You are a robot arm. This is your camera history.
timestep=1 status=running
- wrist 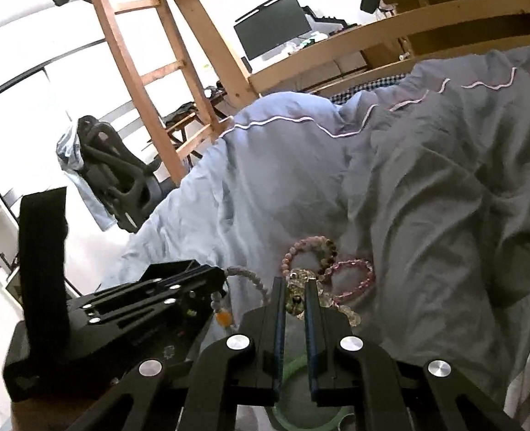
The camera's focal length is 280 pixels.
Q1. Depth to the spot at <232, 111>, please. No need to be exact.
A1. 219 centimeters

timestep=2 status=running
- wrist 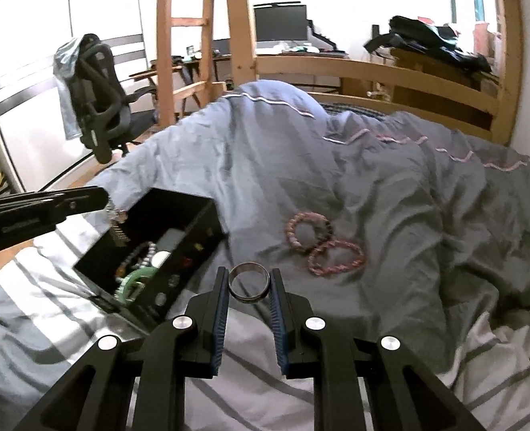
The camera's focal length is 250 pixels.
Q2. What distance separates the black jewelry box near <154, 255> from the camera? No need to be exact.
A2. 32 centimeters

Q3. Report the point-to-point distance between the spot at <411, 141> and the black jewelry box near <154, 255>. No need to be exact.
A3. 57 centimeters

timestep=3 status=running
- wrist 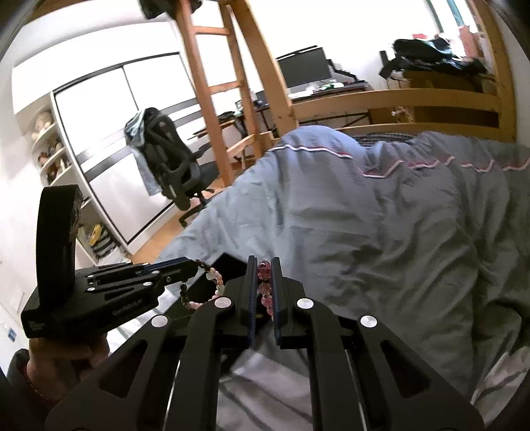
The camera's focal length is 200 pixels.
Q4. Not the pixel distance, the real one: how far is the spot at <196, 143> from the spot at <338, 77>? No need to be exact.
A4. 165 centimeters

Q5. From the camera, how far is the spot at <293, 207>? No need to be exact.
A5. 41 centimeters

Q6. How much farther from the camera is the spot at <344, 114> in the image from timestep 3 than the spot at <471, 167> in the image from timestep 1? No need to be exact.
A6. 147 centimeters

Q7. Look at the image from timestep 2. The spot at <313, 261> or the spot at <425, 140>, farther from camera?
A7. the spot at <425, 140>

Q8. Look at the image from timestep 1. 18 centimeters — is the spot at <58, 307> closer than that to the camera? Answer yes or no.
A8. yes

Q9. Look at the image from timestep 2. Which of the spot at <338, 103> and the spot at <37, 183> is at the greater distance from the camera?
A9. the spot at <37, 183>

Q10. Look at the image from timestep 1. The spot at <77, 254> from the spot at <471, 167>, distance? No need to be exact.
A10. 233 centimeters

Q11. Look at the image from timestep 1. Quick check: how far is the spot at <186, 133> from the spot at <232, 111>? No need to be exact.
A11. 51 centimeters

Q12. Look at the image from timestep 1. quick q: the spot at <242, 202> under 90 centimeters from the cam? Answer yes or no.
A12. yes

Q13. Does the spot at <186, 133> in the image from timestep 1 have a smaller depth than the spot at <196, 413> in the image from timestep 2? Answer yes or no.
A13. no

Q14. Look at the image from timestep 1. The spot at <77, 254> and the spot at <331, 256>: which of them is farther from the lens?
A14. the spot at <77, 254>

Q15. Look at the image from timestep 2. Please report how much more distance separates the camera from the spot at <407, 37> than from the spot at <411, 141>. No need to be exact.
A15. 24 centimeters

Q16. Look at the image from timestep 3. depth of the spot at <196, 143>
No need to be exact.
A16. 215 centimeters

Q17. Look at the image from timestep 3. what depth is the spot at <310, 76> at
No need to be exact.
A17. 152 centimeters

